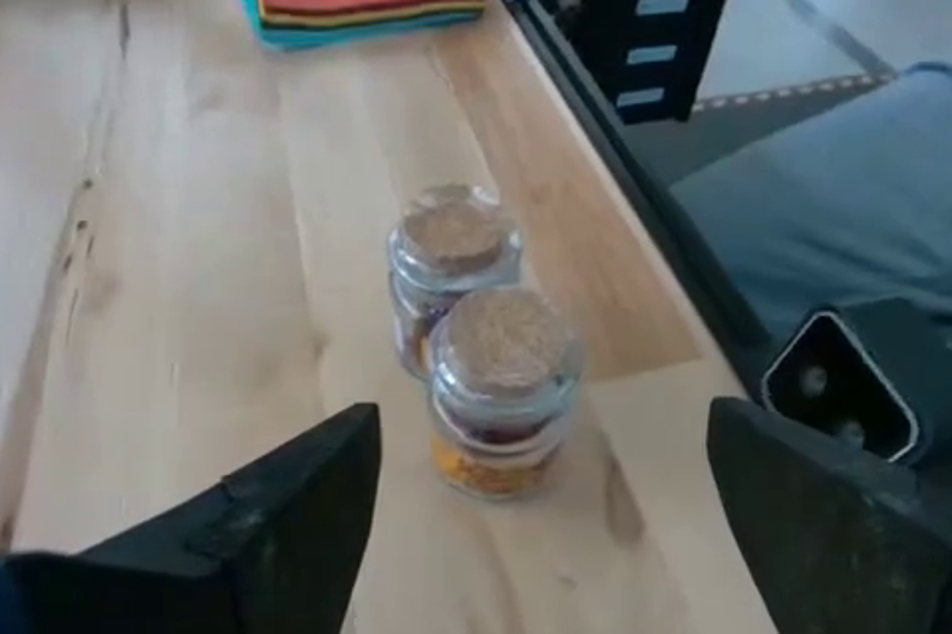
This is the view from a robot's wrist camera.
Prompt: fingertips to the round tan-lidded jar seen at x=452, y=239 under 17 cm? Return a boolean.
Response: true

